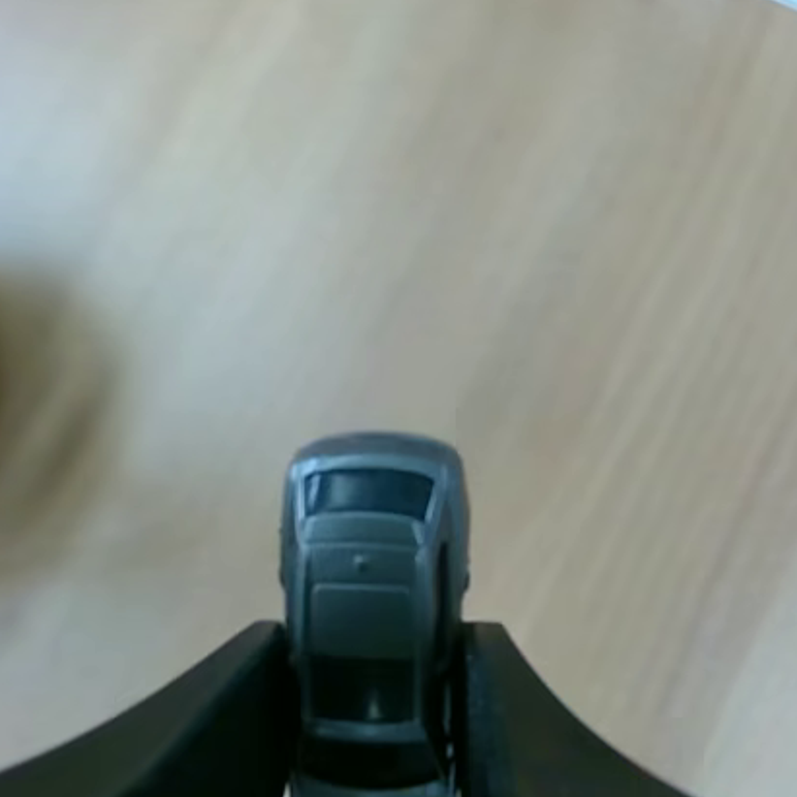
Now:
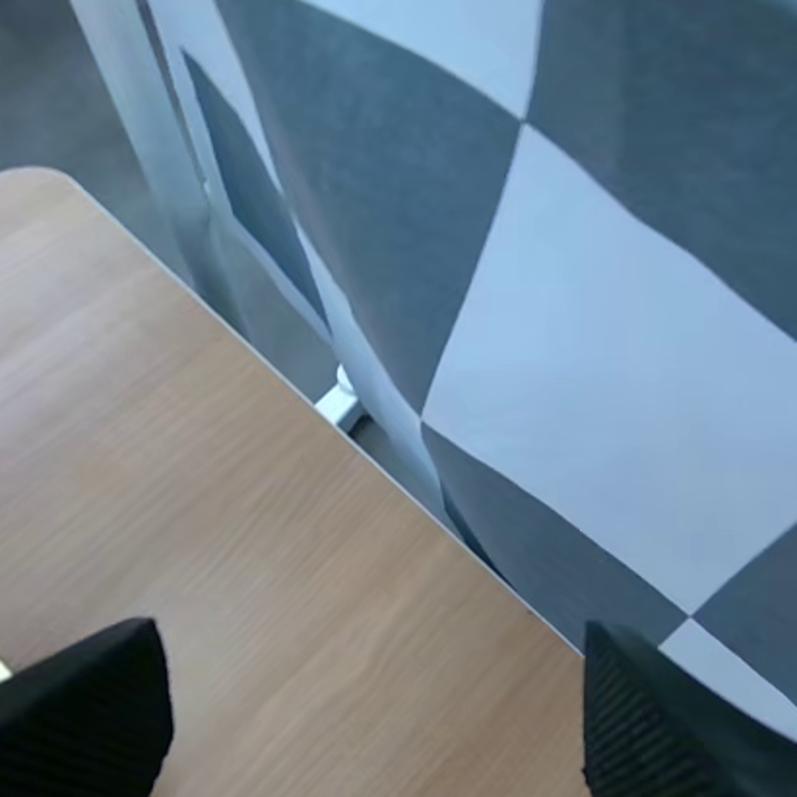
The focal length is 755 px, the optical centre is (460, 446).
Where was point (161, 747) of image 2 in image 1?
on the gripper
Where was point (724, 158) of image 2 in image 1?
out of view
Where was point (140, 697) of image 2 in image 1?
on the gripper
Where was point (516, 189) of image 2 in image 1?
out of view
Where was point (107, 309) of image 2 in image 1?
out of view
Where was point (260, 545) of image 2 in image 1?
out of view
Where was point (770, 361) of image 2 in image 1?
out of view
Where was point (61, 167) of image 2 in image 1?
out of view
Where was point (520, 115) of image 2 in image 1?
out of view
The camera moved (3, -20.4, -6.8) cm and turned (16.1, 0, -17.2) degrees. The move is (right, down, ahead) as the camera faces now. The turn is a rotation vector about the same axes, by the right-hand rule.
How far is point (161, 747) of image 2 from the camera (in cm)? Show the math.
In image 1: it moves with the camera, so can't triangulate
Depth ≈ 11.2 cm
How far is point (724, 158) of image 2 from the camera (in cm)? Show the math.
In image 1: out of view, so can't triangulate
Depth ≈ 19.7 cm
